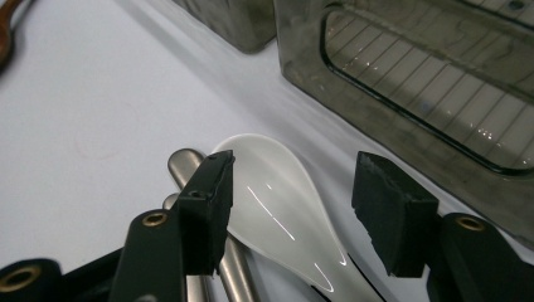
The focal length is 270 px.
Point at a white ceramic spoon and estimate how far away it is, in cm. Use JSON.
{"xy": [281, 223], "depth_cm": 10.4}
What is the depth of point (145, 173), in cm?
14.3
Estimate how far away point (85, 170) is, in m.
0.149
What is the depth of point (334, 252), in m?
0.112
